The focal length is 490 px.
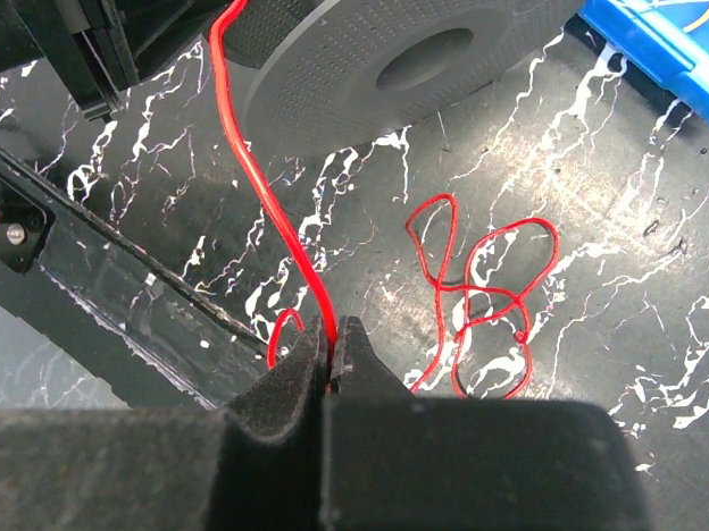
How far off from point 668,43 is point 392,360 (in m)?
0.267

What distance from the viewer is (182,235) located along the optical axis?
42.0 centimetres

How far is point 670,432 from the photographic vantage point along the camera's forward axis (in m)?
0.329

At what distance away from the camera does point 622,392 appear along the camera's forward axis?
336 mm

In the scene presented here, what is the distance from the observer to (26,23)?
14.3cm

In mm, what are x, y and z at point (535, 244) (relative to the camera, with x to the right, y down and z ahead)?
(127, -15, 344)

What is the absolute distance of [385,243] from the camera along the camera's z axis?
0.373 metres

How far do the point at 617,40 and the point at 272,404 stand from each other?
31.8 cm

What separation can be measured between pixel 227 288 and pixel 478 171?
221 millimetres

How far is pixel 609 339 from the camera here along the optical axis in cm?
33.5

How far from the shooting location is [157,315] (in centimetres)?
43.6

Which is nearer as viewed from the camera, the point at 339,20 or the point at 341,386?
the point at 341,386

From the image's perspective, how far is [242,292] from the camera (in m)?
0.409

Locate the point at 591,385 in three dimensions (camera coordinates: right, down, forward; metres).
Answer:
(0.166, 0.084, 0.341)

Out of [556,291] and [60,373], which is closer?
[556,291]

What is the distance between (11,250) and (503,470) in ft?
1.806

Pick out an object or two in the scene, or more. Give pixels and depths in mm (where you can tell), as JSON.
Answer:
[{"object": "table", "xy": [674, 331], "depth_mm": 324}, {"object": "red cable", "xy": [263, 193]}, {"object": "black spool", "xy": [378, 70], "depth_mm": 238}]

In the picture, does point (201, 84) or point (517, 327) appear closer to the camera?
point (517, 327)
